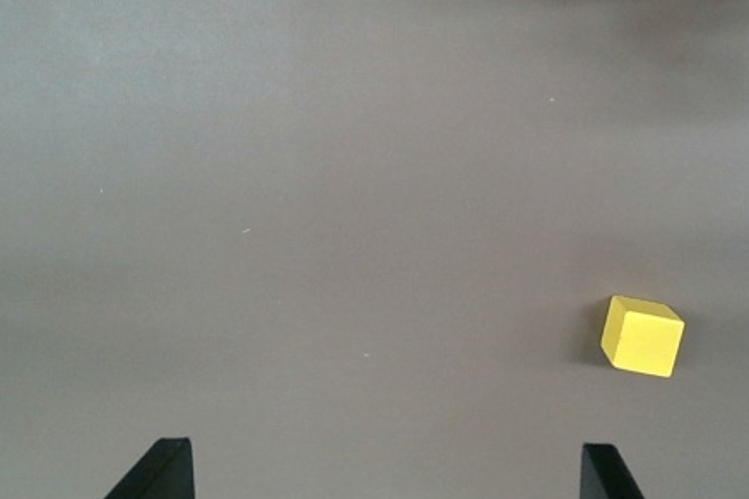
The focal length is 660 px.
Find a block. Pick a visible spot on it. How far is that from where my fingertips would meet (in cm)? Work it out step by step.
Where the fingertips would meet: at (393, 460), depth ≈ 16.4 cm
Block: at (643, 328), depth ≈ 53.0 cm
Ahead = object depth - fingertip depth = 53.0 - 16.4 = 36.6 cm
Right of the fingertips ≈ 17.7 cm
Down from the fingertips ≈ 2.8 cm
Straight-line distance = sqrt(ahead^2 + right^2 + down^2) = sqrt(36.6^2 + 17.7^2 + 2.8^2) = 40.8 cm
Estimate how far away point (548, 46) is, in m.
0.540
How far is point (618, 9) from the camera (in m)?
0.534
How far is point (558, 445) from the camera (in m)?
0.600
